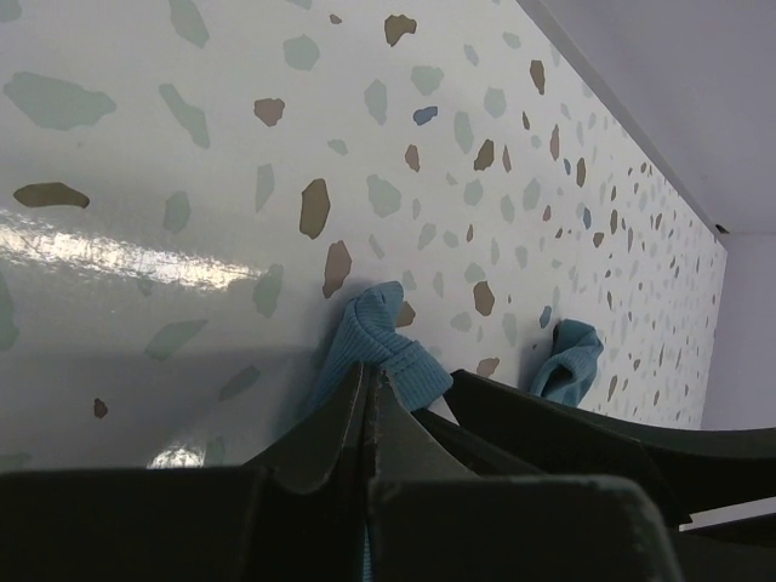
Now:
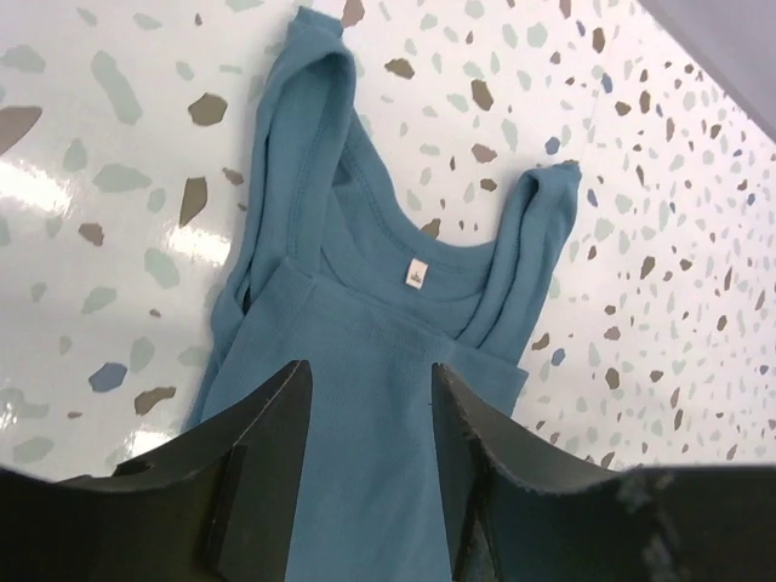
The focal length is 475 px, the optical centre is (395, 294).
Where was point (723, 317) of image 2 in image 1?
[657, 391]
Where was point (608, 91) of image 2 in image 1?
[588, 227]
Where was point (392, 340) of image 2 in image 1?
out of view
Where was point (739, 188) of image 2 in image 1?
[670, 266]
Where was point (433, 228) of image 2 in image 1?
hidden
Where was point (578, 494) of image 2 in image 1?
on the gripper
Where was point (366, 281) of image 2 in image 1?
out of view
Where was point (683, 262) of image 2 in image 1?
[635, 363]
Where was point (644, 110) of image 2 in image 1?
[613, 231]
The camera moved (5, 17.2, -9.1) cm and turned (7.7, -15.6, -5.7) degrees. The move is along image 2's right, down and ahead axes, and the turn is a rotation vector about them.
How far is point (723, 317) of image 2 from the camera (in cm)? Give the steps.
Same point in image 1: (657, 391)
Lens distortion: small
With the camera's turn undone = (657, 391) rotated by (-7.7, 15.6, 5.7) degrees = (862, 532)
Parallax in y = 532 - 317 = 215 px
Pixels from centre = 532 - 294 = 238 px
Depth = (focal length * move down - pixels from centre * move ahead) / parallax = (475 * 17.2 - 238 * (-9.1)) / 215 = (8170 - (-2165.8)) / 215 = 10335.8 / 215 = 48.1 cm
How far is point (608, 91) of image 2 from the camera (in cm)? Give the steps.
Same point in image 1: (588, 227)
Lens distortion: small
With the camera's turn undone = (588, 227) rotated by (-7.7, 15.6, 5.7) degrees = (763, 315)
Parallax in y = 315 - 91 = 224 px
Pixels from centre = 315 - 294 = 21 px
Depth = (focal length * move down - pixels from centre * move ahead) / parallax = (475 * 17.2 - 21 * (-9.1)) / 224 = (8170 - (-191.1)) / 224 = 8361.1 / 224 = 37.3 cm
